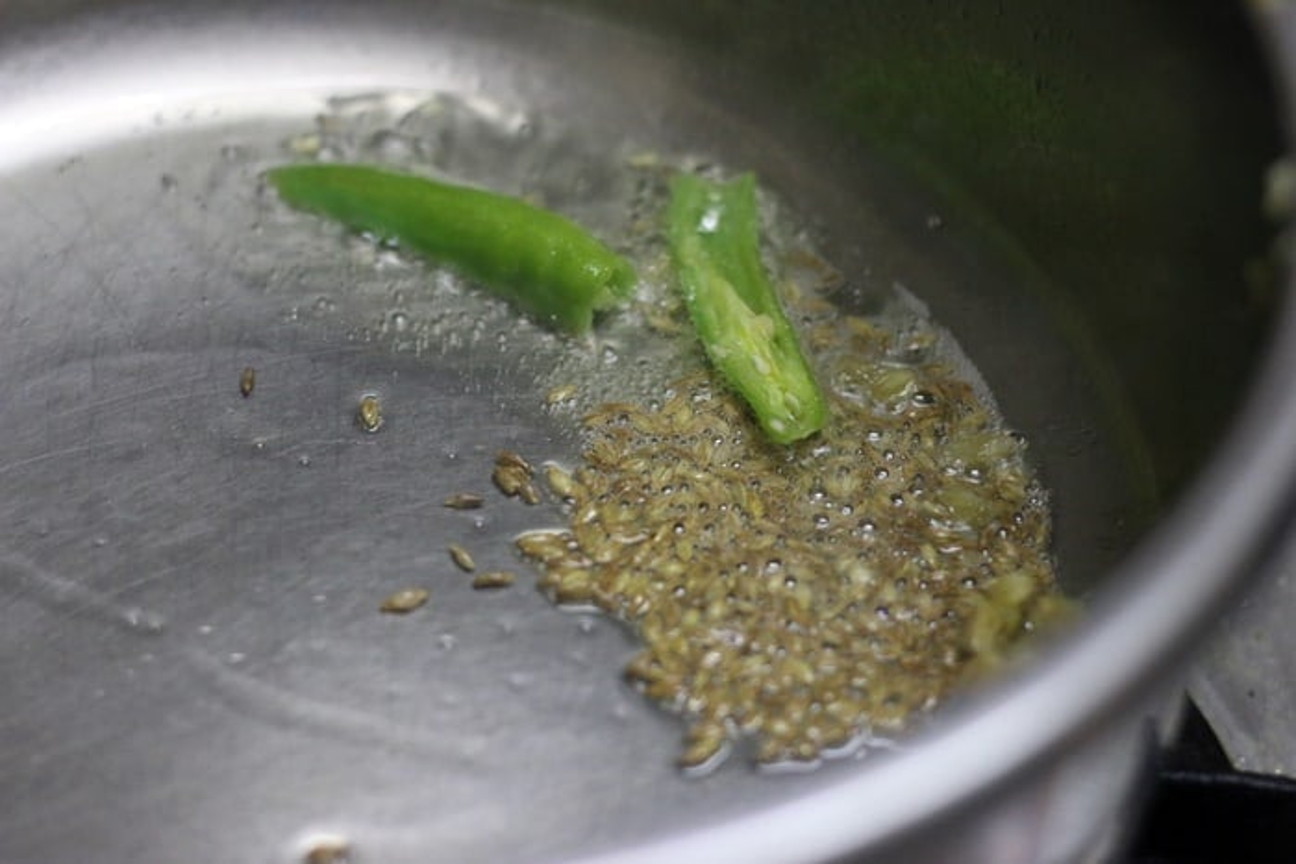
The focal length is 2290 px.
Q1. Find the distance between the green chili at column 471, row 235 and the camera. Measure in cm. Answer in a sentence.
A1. Measured from the camera, the green chili at column 471, row 235 is 24 cm away.

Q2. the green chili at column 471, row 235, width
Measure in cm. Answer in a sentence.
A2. The estimated width of the green chili at column 471, row 235 is 1 cm.

